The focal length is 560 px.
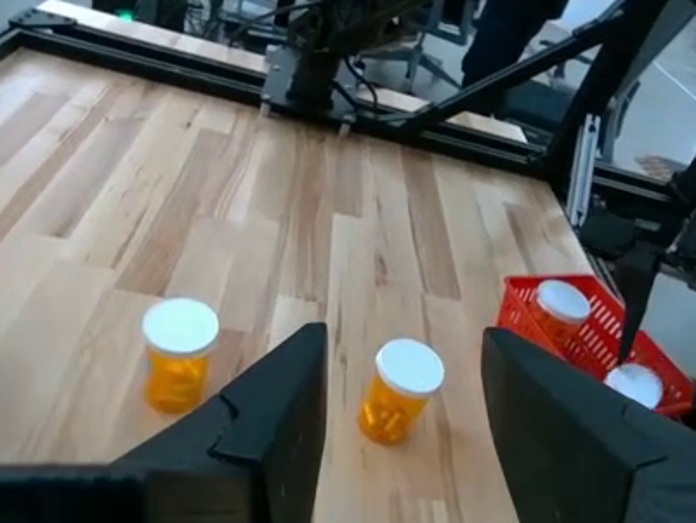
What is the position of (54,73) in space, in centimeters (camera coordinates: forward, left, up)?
(67.1, 34.9, 22.3)

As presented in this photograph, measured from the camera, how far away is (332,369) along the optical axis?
43.7 centimetres

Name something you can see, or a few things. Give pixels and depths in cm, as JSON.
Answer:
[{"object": "basket", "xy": [521, 315], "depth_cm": 48.1}]

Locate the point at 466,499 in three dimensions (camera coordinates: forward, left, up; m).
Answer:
(0.380, -0.080, -0.162)

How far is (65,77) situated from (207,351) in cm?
49.7

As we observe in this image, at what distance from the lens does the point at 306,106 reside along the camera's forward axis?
29.04 inches

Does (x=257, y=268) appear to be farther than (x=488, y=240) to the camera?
No

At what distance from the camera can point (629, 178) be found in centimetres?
86.1

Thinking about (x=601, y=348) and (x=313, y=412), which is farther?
(x=601, y=348)

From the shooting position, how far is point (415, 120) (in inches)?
30.32

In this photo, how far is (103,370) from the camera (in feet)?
1.256

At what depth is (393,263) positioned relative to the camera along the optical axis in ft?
1.849

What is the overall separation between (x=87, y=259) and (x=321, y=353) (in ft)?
1.369

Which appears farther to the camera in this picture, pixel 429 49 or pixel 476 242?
pixel 429 49

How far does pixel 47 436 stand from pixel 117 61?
0.535 meters

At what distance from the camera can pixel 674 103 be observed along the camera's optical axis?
3.859 m

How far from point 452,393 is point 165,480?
17.08 inches

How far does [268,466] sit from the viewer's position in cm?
6.2
